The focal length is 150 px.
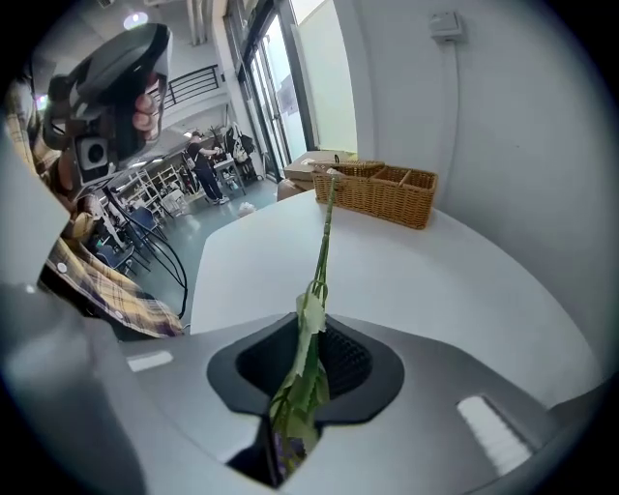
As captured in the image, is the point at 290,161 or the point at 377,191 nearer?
the point at 377,191

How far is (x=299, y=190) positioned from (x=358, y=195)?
418mm

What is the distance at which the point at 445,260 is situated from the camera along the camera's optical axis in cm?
20.6

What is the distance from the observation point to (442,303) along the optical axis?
0.526ft

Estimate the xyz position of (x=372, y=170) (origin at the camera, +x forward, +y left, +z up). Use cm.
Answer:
(34.7, -16.5, 19.4)

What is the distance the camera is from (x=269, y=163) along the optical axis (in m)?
3.26

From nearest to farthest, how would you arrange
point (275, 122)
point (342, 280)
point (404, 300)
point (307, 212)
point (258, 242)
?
point (404, 300) < point (342, 280) < point (258, 242) < point (307, 212) < point (275, 122)

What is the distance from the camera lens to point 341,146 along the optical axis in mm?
1093

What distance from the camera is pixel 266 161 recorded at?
3.35 metres

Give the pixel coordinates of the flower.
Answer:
(320, 261)

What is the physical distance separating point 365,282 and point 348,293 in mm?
32

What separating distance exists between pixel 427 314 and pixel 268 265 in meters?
0.28

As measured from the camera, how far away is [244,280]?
0.862 ft

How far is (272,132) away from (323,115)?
1.41 m

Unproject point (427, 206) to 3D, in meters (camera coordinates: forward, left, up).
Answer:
(0.237, -0.226, 0.073)

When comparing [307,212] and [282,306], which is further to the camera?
[307,212]

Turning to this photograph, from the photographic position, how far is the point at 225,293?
24.6 centimetres

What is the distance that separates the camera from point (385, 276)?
216 millimetres

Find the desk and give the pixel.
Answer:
[427,279]
